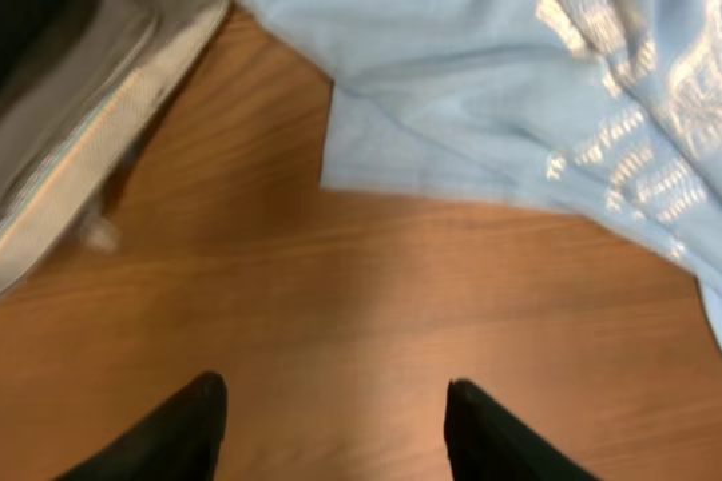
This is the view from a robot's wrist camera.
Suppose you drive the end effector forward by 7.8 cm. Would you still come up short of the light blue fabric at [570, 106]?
Yes.
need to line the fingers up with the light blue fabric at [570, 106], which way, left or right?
Right.
